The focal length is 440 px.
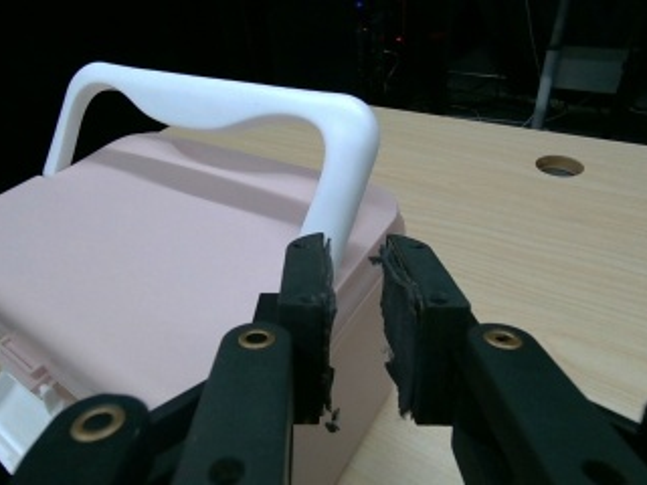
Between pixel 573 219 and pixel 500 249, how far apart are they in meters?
0.09

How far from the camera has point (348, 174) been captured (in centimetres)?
16.5

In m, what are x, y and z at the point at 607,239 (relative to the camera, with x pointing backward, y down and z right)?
(-0.395, -0.003, 0.255)

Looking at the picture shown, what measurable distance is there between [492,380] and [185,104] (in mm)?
191

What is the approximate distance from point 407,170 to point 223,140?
27.7cm

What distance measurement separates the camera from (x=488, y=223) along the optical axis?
0.43 meters

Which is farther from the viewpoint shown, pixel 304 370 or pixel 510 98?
pixel 510 98

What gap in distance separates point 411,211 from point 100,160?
297mm

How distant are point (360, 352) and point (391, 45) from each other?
2.09 meters

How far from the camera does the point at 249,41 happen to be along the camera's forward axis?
165.2 cm

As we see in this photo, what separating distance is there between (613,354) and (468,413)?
0.971 ft

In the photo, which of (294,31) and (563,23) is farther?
(294,31)

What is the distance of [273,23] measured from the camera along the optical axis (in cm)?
169.6

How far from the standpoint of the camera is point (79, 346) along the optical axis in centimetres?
15.2

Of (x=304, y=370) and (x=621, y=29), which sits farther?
(x=621, y=29)

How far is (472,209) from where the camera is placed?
17.69 inches

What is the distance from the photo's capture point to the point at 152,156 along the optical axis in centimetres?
25.8

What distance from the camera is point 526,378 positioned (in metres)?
0.06

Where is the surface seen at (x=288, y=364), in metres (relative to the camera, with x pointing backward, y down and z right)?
(-0.064, 0.018, -0.005)

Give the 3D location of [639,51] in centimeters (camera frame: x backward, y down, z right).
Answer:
(-111.3, -48.3, 79.9)

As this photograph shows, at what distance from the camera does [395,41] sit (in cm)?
204.1

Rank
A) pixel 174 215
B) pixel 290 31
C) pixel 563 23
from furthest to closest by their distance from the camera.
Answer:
1. pixel 290 31
2. pixel 563 23
3. pixel 174 215

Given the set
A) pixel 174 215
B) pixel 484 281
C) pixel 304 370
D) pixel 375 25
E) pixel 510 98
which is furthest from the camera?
pixel 510 98
